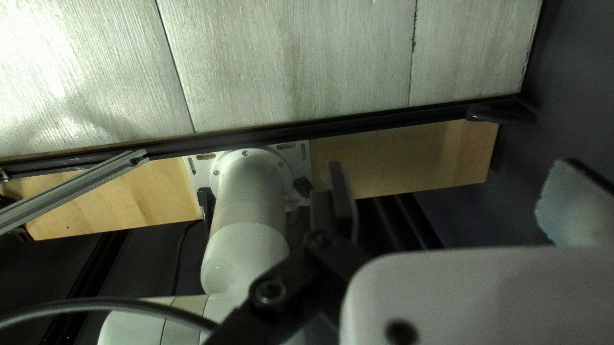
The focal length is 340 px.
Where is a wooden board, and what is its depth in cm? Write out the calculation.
Position in the image: (431, 156)
Edge pixels: (312, 172), (492, 148)
Size in pixels = sqrt((492 - 312)**2 + (172 - 148)**2) = 182 px
Actual size ~ 28.7 cm
Depth = focal length * actual size / size in pixels = 340 * 28.7 / 182 = 53.6 cm
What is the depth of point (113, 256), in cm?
92.4
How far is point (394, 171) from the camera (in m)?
0.550
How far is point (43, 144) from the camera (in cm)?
48.0
